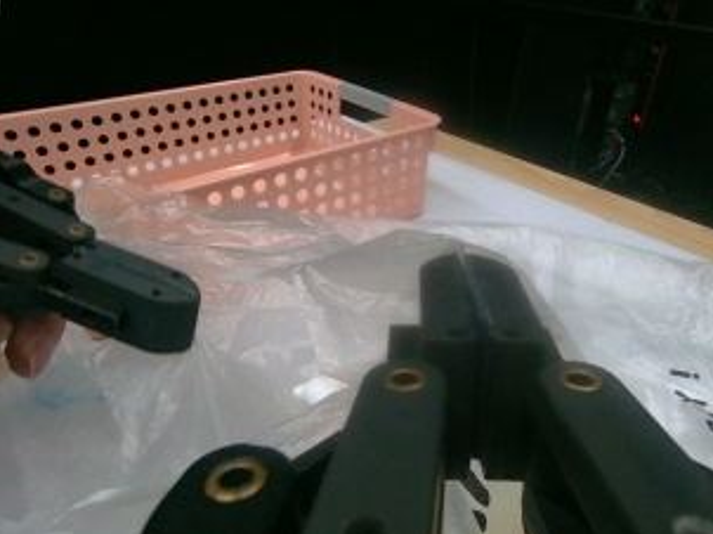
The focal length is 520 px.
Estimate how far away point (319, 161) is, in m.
0.348
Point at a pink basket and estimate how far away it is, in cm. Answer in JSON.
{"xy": [251, 142], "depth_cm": 52.0}
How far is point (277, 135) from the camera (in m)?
0.535
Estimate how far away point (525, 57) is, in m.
1.283
